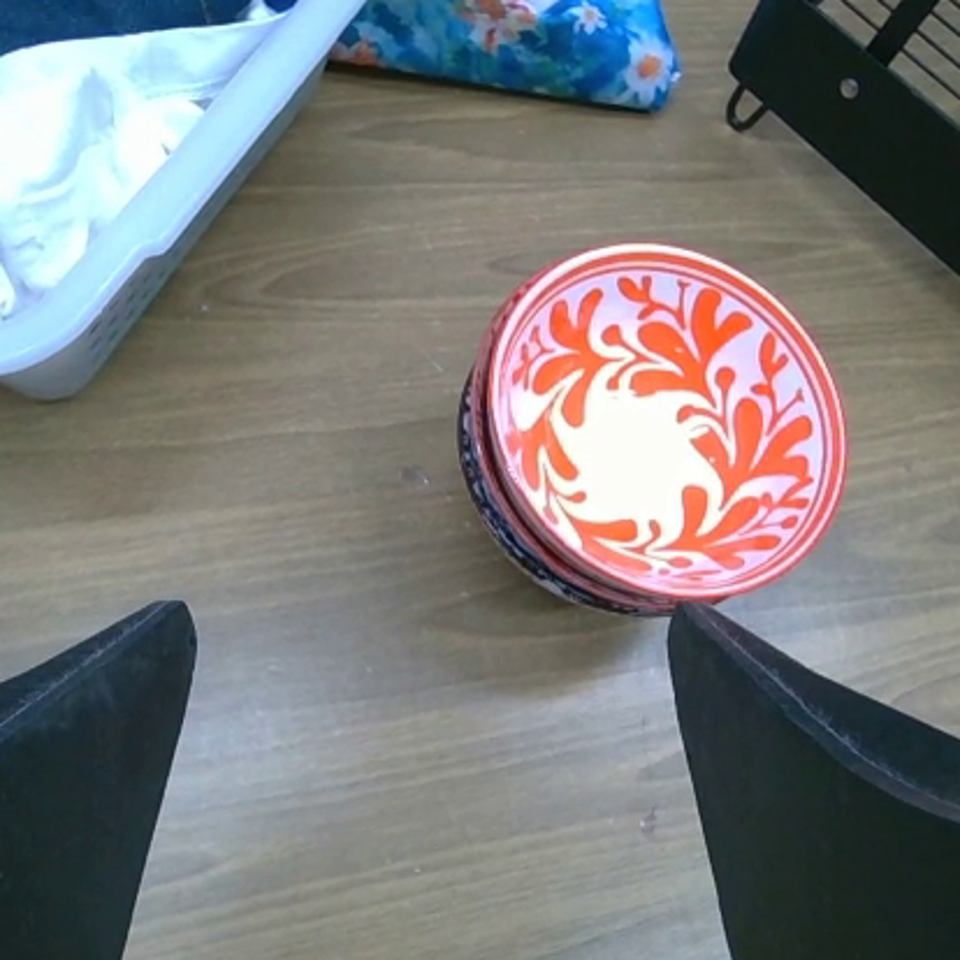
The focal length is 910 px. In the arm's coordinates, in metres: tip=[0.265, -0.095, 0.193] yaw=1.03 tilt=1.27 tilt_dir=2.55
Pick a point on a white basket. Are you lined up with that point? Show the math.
White basket: at (56, 339)
Where the gripper would land, going straight down: (370, 763)
Offset right in the picture ≈ -0.091 m
Offset up in the picture ≈ 0.093 m
Picture right, in the arm's axes = (cos(yaw), sin(yaw)) = (cos(1.03), sin(1.03)) = (0.515, 0.857)
Picture up, in the arm's axes = (-sin(yaw), cos(yaw)) = (-0.857, 0.515)
Move = offset right × picture right + offset up × picture up = -0.091 × (0.515, 0.857) + 0.093 × (-0.857, 0.515) = (-0.127, -0.030) m
Target = tip + move = (0.265, -0.095) + (-0.127, -0.030) = (0.138, -0.125) m
Length of the move = √((-0.127)² + (-0.030)²) = 0.130 m
Lined up (within 0.02 m)? 0.130 ≥ 0.02, so no
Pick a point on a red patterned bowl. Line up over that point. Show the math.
Red patterned bowl: at (664, 409)
Where the gripper would land, going straight down: (370, 763)
Offset right in the picture ≈ 0.097 m
Offset up in the picture ≈ 0.115 m
Picture right, in the arm's axes = (cos(yaw), sin(yaw)) = (cos(1.03), sin(1.03)) = (0.515, 0.857)
Picture up, in the arm's axes = (-sin(yaw), cos(yaw)) = (-0.857, 0.515)
Move = offset right × picture right + offset up × picture up = 0.097 × (0.515, 0.857) + 0.115 × (-0.857, 0.515) = (-0.049, 0.142) m
Target = tip + move = (0.265, -0.095) + (-0.049, 0.142) = (0.216, 0.047) m
Length of the move = √((-0.049)² + 0.142²) = 0.150 m
Already lined up (within 0.02 m)? 0.150 ≥ 0.02, so no
